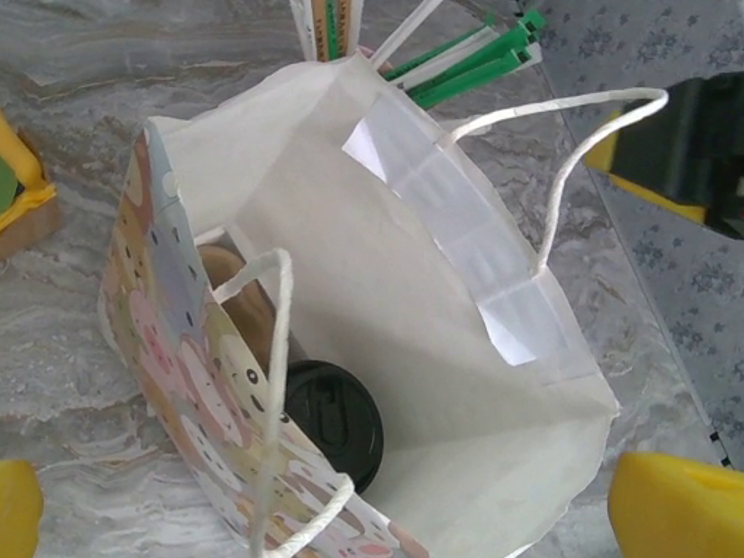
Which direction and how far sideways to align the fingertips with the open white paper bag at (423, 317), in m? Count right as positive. 0.060
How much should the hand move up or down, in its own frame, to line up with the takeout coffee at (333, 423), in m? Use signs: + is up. -0.156
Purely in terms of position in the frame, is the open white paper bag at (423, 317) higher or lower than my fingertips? higher
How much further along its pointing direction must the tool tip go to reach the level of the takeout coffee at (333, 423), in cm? 20.1
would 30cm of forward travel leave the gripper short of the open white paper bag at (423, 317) no
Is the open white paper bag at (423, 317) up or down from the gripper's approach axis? down
